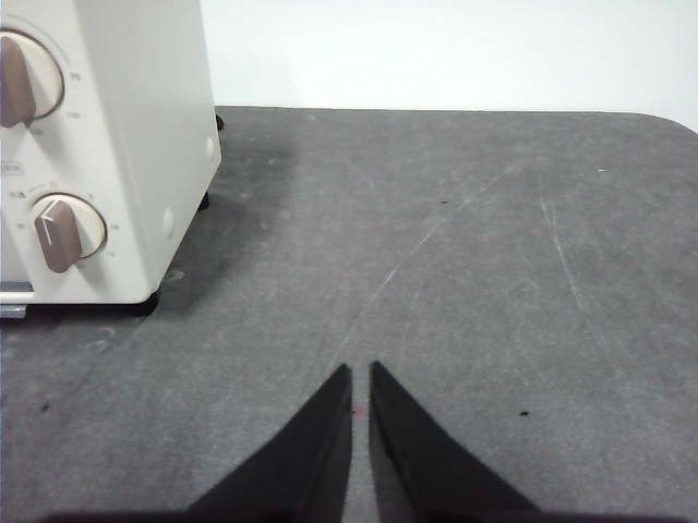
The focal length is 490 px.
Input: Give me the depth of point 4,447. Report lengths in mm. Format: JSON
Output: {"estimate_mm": 233}
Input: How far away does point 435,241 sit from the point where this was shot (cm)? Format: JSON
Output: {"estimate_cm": 40.7}
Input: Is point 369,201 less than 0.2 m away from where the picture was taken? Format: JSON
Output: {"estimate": false}
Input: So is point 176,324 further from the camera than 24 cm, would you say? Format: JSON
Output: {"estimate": true}
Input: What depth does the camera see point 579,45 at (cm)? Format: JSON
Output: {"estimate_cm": 65.3}
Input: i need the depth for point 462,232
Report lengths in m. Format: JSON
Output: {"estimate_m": 0.420}
